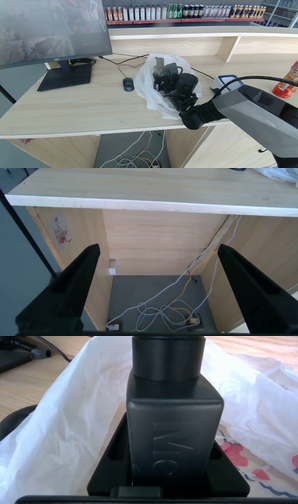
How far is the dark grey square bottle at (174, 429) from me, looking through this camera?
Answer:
The dark grey square bottle at (174, 429) sits about 2.3 inches away.
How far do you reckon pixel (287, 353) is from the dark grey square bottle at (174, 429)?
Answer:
Approximately 14.7 inches.
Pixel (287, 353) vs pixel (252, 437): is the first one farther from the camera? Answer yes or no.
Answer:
yes
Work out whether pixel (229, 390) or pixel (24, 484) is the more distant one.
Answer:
Looks like pixel (229, 390).
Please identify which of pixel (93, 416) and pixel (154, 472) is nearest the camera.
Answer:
Pretty sure it's pixel (154, 472).
